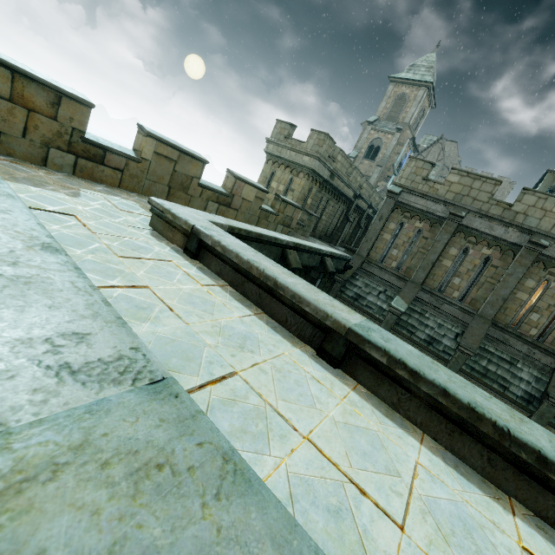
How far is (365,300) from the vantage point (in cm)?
1468

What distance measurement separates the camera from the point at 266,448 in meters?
1.99

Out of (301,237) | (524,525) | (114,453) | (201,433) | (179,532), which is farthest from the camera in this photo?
(301,237)

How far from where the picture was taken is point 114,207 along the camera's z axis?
605cm

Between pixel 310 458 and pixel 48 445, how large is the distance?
172 centimetres

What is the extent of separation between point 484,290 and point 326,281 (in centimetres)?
723

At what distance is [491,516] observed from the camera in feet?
7.61

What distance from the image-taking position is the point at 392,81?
120 ft

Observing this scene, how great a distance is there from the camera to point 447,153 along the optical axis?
220 ft

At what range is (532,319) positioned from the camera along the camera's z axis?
39.2 ft

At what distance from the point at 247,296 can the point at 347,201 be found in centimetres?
2020

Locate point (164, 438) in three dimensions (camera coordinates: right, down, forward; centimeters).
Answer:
(-45, 63, 109)

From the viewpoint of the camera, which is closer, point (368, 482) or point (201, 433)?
point (201, 433)

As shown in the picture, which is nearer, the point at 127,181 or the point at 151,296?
the point at 151,296

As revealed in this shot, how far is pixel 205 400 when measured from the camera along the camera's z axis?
2156 millimetres

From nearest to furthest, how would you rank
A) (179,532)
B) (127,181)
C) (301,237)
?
(179,532), (127,181), (301,237)

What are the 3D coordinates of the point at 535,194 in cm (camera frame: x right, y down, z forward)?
(1097, -352, 1180)

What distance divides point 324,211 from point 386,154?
2192 cm

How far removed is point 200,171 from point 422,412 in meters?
9.56

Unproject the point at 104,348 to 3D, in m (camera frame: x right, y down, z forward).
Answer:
(-0.87, 0.35, 1.39)

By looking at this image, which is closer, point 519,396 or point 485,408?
point 485,408

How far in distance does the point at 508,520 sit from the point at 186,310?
3.60 metres

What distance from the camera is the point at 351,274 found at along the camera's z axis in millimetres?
15039
